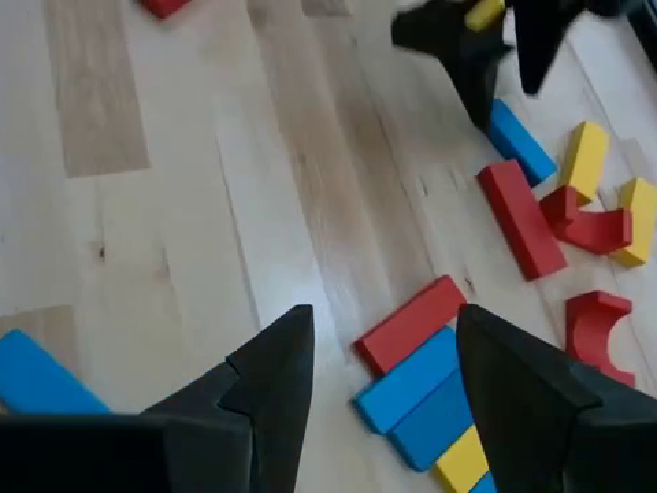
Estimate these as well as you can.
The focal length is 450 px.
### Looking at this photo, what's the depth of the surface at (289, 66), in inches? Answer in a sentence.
Relative to the camera, the surface at (289, 66) sits at a depth of 12.8in.

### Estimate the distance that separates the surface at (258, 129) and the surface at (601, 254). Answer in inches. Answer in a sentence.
The surface at (258, 129) and the surface at (601, 254) are 10.9in apart.

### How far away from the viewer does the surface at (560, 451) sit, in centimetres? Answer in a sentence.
From the viewpoint of this photo, the surface at (560, 451) is 6.1cm away.

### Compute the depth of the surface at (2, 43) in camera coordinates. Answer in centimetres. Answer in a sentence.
From the viewpoint of this photo, the surface at (2, 43) is 27.6cm away.

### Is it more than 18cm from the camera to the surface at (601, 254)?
yes

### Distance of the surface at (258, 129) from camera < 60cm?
yes

